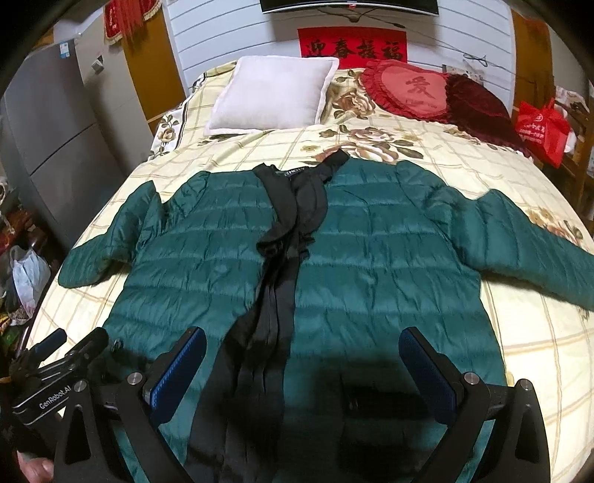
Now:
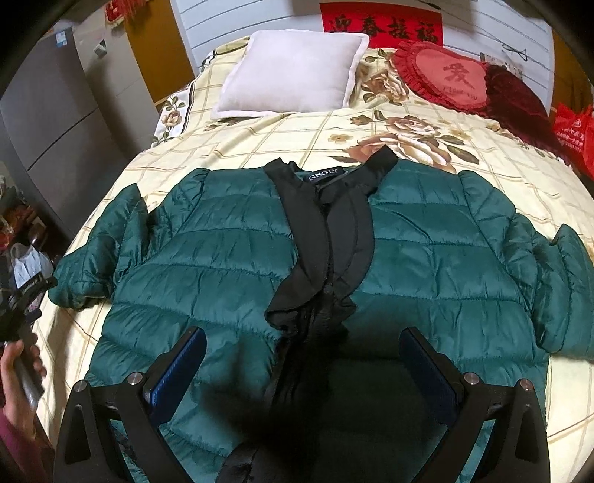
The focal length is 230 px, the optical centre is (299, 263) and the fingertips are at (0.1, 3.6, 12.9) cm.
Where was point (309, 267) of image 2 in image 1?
[284, 222]
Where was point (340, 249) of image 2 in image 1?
[304, 211]
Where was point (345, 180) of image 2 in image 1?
[308, 172]
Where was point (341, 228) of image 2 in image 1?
[306, 202]
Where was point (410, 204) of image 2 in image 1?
[354, 185]
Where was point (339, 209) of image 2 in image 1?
[304, 191]
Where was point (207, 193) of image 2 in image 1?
[210, 187]
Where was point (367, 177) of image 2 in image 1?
[325, 169]
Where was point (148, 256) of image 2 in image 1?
[166, 229]
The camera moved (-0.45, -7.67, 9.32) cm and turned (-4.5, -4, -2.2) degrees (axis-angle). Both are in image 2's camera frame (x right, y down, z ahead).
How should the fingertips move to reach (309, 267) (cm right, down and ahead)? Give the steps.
In image 1: (284, 222)
Lens distortion: small
Corrected for the turn = (284, 222) rotated by (4.5, 4, 2.2) degrees = (302, 203)
Disparity in y = 203 − 267 = -64 px
Pixels from centre = 203 − 263 = -60 px
Depth = (focal length × move down − pixels from centre × move ahead) ÷ disparity = (230 × (-7.67) − (-60) × 9.32) ÷ (-64) = (-1764.1 − (-559.2)) ÷ (-64) = -1204.9 ÷ (-64) = 18.8 cm
Right of the camera = (x − centre x) × depth ÷ focal length = (309 − 299) × 18.8 ÷ 230 = 0.8 cm
Down from the camera = (y − centre y) × depth ÷ focal length = (267 − 263) × 18.8 ÷ 230 = 0.3 cm
Offset = (right, down, depth) − fingertips = (0.8, 0.3, 18.8) − (0.1, 3.6, 12.9) = (0.7, -3.3, 5.9) cm
Would closing now pinch that exact spot? no
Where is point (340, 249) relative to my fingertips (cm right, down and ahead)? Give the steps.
In image 1: (304, 211)
Lens distortion: small
Corrected for the turn = (304, 211) rotated by (4.5, 4, 2.2) degrees = (323, 192)
Disparity in y = 192 − 249 = -57 px
Pixels from centre = 192 − 263 = -71 px
Depth = (focal length × move down − pixels from centre × move ahead) ÷ disparity = (230 × (-7.67) − (-71) × 9.32) ÷ (-57) = (-1764.1 − (-661.72)) ÷ (-57) = -1102.38 ÷ (-57) = 19.3 cm
Right of the camera = (x − centre x) × depth ÷ focal length = (340 − 299) × 19.3 ÷ 230 = 3.4 cm
Down from the camera = (y − centre y) × depth ÷ focal length = (249 − 263) × 19.3 ÷ 230 = -1.2 cm
Offset = (right, down, depth) − fingertips = (3.4, -1.2, 19.3) − (0.1, 3.6, 12.9) = (3.3, -4.8, 6.4) cm
Would closing now pinch that exact spot? no
